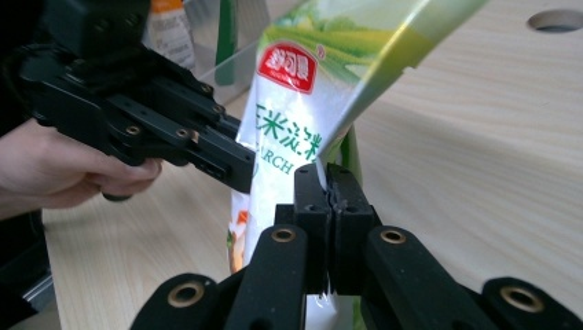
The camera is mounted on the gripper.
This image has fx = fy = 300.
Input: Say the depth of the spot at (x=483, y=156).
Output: Roughly 22.2 cm.
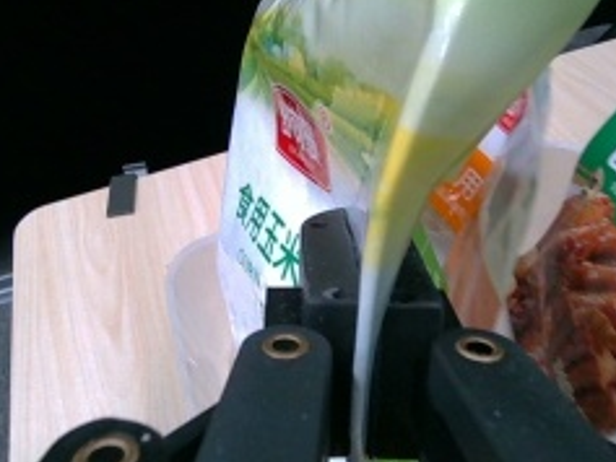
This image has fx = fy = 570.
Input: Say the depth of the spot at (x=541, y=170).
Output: Roughly 33.0 cm.
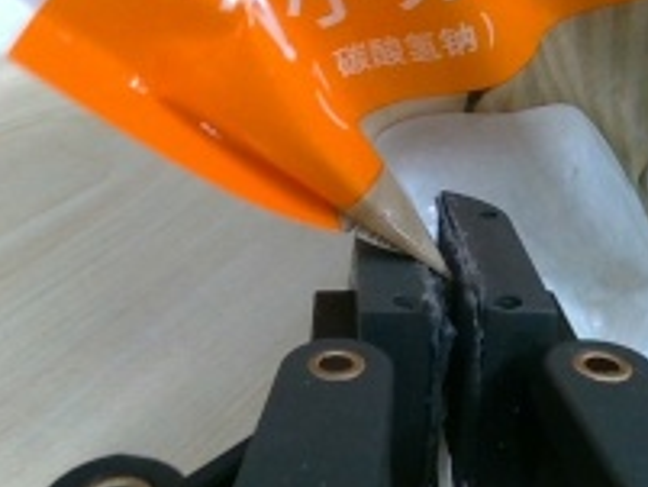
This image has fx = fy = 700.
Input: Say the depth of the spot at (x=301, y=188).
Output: Roughly 8.1 cm.
